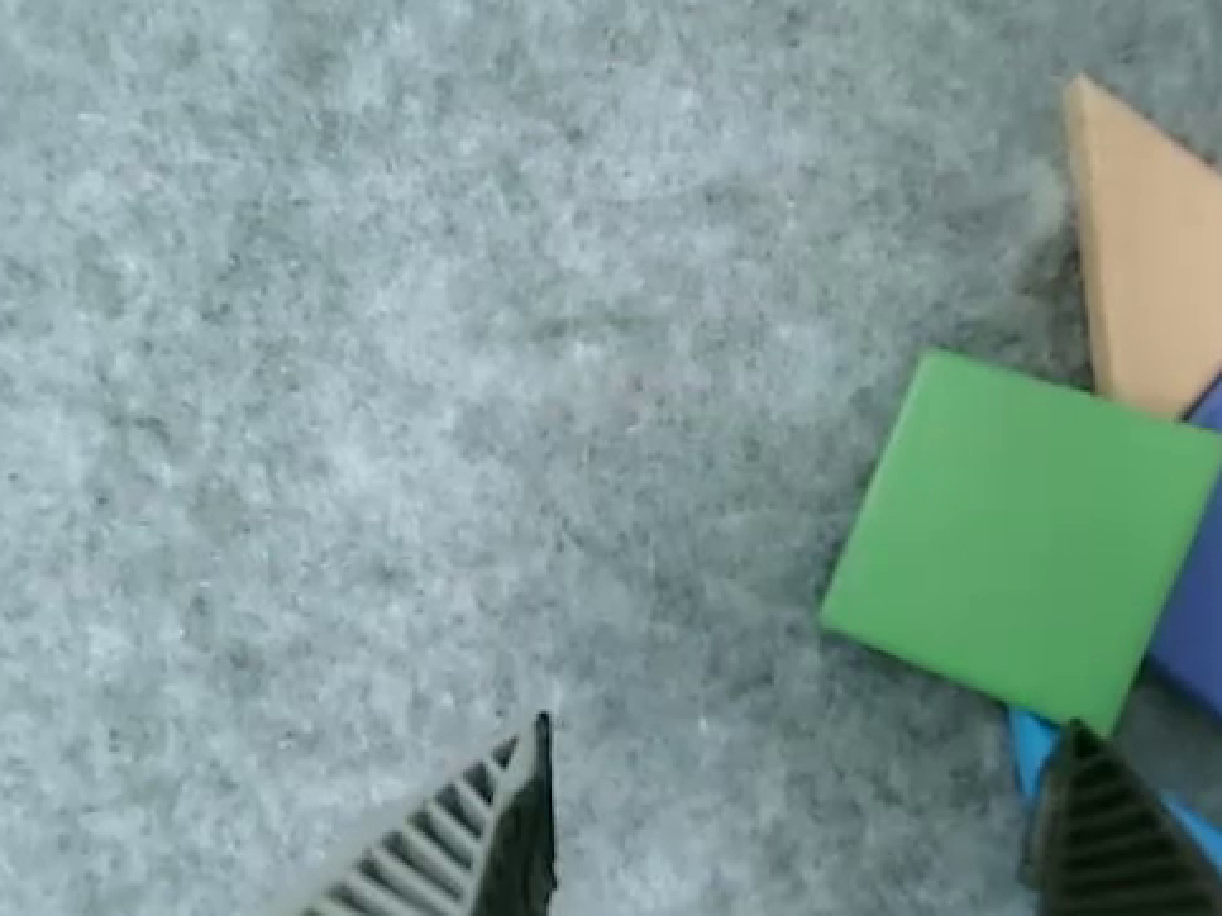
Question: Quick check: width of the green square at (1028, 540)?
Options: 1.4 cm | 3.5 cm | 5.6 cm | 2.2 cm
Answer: 3.5 cm

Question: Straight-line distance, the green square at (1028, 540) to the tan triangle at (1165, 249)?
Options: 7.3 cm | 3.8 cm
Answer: 3.8 cm

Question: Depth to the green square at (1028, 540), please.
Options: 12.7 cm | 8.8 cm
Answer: 12.7 cm

